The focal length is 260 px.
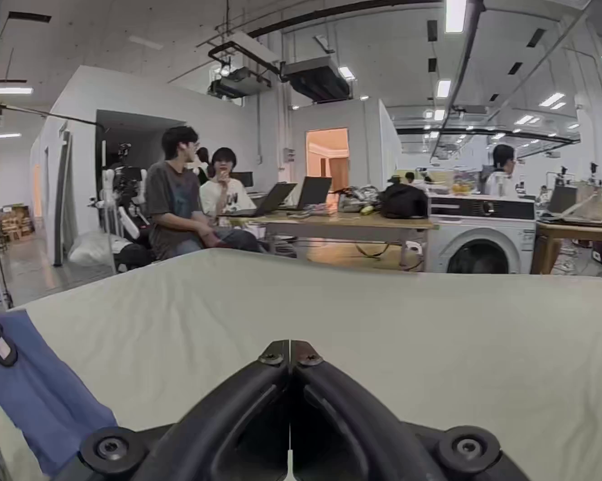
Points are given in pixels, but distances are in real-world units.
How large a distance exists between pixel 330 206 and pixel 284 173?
4.953 meters

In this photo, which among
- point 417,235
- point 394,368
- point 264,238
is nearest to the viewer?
point 394,368

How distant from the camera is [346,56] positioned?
6058 mm

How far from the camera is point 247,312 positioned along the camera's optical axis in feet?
2.025

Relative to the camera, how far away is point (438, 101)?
6.383m

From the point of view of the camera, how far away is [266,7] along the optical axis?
3500 millimetres

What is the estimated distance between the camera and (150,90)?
3.632 metres

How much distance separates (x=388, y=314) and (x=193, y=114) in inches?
213.18

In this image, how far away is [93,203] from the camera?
2.534 meters

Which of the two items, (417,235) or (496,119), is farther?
(496,119)

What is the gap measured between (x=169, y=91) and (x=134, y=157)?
4.778 feet

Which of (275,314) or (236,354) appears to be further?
(275,314)

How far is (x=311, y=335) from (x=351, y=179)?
5979 mm

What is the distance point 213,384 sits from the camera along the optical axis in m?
0.357

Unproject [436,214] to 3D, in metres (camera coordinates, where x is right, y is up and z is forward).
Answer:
(0.658, 0.119, 1.143)

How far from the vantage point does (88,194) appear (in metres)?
2.825

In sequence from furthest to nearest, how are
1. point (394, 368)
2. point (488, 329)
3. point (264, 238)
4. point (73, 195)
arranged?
point (73, 195) > point (264, 238) > point (488, 329) > point (394, 368)

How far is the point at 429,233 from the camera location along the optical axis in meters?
1.165

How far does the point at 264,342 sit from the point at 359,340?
0.629ft

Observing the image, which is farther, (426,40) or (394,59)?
(394,59)

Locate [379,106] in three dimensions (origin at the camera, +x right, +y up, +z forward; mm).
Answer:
(1941, 3236, 5563)

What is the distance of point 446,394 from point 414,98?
337.16 inches

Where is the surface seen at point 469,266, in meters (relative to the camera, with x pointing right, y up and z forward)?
(0.857, -0.140, 1.135)
